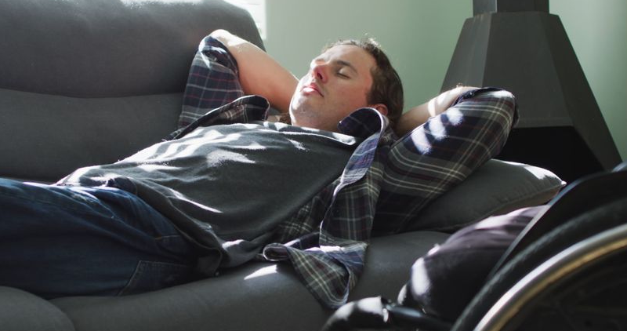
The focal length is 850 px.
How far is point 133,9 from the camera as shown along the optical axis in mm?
2008

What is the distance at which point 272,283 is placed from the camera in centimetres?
128

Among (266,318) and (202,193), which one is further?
(202,193)

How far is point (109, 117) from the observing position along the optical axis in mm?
1871

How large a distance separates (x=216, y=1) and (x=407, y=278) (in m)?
1.08

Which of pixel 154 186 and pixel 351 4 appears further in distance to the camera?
pixel 351 4

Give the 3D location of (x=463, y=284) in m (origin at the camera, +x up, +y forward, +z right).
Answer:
(-0.10, 0.74, 0.13)

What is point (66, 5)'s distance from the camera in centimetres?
191

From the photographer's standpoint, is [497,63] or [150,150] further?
[497,63]

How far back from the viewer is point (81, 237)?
123 centimetres

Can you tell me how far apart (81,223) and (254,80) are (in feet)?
2.96

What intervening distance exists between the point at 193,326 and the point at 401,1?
2815 mm

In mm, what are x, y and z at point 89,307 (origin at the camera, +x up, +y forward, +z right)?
(-189, 1133, -297)

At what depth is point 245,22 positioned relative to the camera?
2216mm

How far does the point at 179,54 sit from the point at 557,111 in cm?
137

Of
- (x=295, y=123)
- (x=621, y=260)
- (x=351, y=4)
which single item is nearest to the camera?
(x=621, y=260)

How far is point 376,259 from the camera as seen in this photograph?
1.42 m

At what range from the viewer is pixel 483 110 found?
158 cm

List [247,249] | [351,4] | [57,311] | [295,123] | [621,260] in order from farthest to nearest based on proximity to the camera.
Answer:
[351,4] > [295,123] > [247,249] > [57,311] > [621,260]

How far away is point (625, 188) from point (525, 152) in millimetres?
2364

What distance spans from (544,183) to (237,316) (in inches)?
30.5

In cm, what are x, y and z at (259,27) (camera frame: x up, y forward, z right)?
(54, 328, -21)

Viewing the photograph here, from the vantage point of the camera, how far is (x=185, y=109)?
195cm
